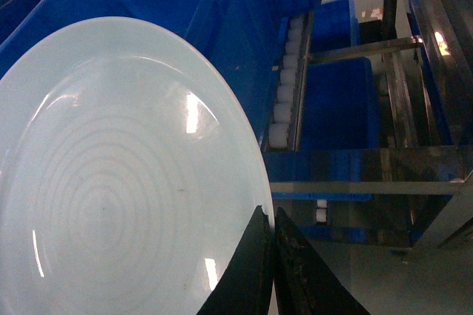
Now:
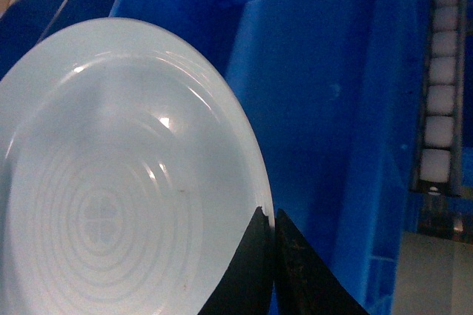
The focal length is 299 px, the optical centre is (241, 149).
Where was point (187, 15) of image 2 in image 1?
hidden
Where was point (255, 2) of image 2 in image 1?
hidden
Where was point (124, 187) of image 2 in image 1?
moved
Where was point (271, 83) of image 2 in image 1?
hidden
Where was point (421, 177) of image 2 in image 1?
[268, 140]
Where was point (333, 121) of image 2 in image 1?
hidden
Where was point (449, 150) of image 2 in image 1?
[288, 123]
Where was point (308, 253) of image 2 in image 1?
on the gripper
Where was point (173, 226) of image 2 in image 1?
moved
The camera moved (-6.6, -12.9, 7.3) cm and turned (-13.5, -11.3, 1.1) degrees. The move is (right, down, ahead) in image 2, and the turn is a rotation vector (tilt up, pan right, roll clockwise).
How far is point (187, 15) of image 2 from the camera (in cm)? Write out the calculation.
Same point in image 1: hidden, so can't triangulate
Estimated depth ≈ 45.7 cm
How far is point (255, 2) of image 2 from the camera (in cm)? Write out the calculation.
Same point in image 1: hidden, so can't triangulate
Estimated depth ≈ 48.3 cm
